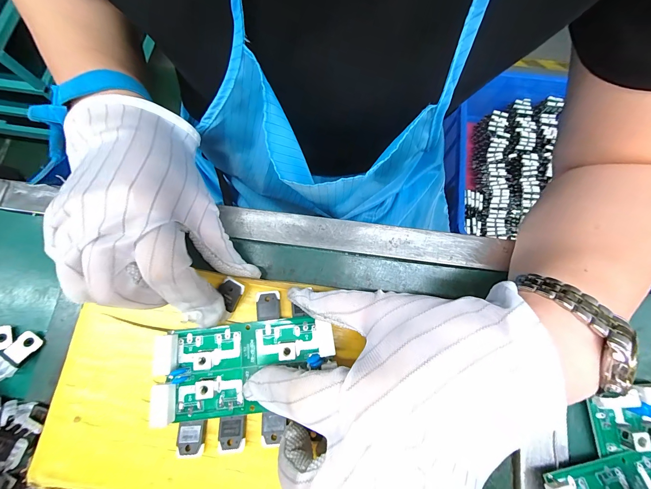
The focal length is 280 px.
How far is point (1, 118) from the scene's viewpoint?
94.9cm

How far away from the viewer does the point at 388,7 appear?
14.4cm

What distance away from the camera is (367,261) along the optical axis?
20.9 centimetres

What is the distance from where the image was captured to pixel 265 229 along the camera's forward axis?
216 mm

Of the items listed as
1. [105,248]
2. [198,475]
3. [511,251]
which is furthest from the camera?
[511,251]

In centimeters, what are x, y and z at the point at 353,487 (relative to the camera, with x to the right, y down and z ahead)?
(1.2, 9.9, 11.3)

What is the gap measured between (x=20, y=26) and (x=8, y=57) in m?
0.087

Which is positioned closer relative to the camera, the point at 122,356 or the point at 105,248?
the point at 105,248

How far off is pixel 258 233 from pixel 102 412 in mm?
150

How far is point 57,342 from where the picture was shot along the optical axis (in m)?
0.199

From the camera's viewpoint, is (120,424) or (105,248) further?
(120,424)

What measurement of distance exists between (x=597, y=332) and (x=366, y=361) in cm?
10.2

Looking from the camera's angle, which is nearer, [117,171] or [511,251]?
[117,171]

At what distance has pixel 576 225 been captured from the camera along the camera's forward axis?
0.533 ft

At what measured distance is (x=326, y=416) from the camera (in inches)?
4.78

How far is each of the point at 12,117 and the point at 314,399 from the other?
141.9 cm

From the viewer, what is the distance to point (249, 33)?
0.499ft

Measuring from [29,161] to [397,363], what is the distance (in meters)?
1.564

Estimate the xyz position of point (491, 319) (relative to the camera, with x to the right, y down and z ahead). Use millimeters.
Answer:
(77, 35, 127)

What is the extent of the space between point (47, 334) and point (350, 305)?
8.68 inches

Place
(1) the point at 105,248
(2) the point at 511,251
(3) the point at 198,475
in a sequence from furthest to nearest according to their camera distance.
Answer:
1. (2) the point at 511,251
2. (3) the point at 198,475
3. (1) the point at 105,248

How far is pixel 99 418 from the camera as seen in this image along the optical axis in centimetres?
17.4

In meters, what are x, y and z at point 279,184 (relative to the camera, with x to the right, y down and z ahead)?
(-0.043, -0.055, 0.254)
